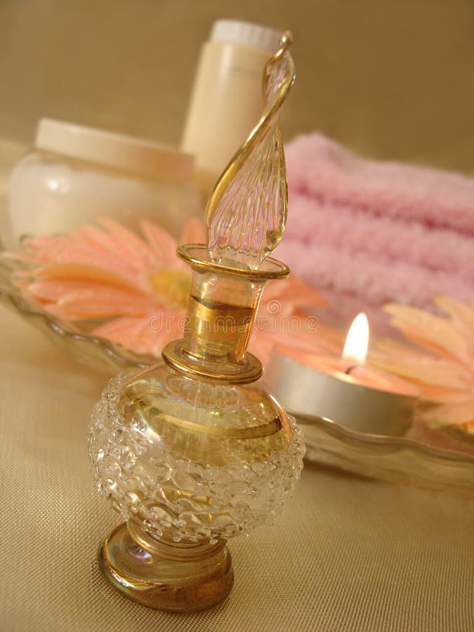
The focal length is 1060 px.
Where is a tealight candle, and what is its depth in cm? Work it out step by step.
Location: (343, 387)
Edges: (269, 364), (413, 408)
Span in pixels = sqrt((413 - 269)^2 + (408 - 364)^2) = 151 px
Actual span ≈ 3.8 cm
Distance from the camera = focal length * actual span / span in pixels = 1060 * 3.8 / 151 = 26.7 cm
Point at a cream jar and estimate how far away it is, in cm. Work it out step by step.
Location: (97, 182)
Edges: (10, 182), (193, 183)
Span in pixels = sqrt((193 - 10)^2 + (183 - 182)^2) = 183 px
Actual span ≈ 6.6 cm
Distance from the camera = focal length * actual span / span in pixels = 1060 * 6.6 / 183 = 38.2 cm
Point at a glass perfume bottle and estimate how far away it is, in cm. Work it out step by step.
Location: (203, 400)
Edges: (156, 607), (287, 34)
Span in pixels = sqrt((287 - 156)^2 + (607 - 34)^2) = 588 px
Actual span ≈ 11.6 cm
Distance from the camera = focal length * actual span / span in pixels = 1060 * 11.6 / 588 = 20.9 cm
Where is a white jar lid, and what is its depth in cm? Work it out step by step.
Location: (113, 149)
Edges: (37, 131), (193, 168)
Span in pixels = sqrt((193 - 37)^2 + (168 - 131)^2) = 160 px
Actual span ≈ 5.7 cm
Distance from the camera = focal length * actual span / span in pixels = 1060 * 5.7 / 160 = 37.8 cm
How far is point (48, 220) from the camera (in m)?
0.384
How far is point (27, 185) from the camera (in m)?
0.387
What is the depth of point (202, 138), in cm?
46.4
